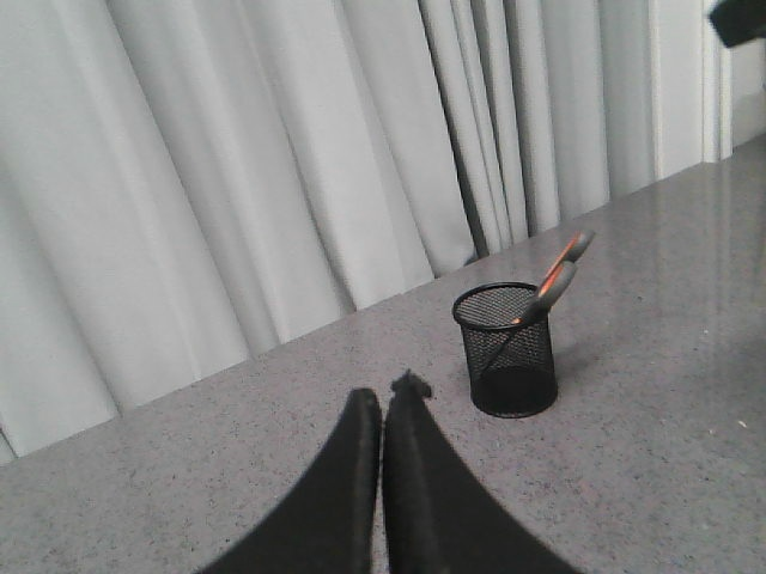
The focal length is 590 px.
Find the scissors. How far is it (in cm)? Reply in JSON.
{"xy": [559, 276], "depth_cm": 48.5}
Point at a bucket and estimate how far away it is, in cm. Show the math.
Pixel: (508, 350)
Opposite edges: (493, 284), (521, 416)
Size in pixels = sqrt((521 - 493)^2 + (416 - 284)^2) = 135 px
Physical size ≈ 12.3 cm
Distance = focal length * physical size / size in pixels = 590 * 12.3 / 135 = 53.8 cm
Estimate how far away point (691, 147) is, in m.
1.080
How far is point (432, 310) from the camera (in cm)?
76.1
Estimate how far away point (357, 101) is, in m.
0.708
